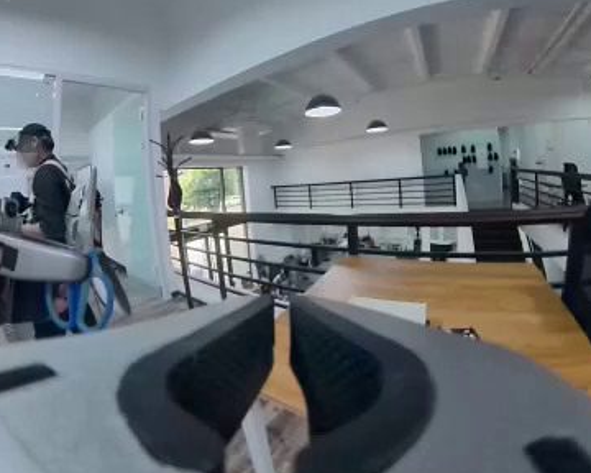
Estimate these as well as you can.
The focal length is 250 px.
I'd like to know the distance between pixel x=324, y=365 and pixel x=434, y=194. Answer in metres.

6.84 m

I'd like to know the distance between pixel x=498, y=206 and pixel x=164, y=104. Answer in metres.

7.48 m

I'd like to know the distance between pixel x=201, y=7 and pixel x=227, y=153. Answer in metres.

4.02 m

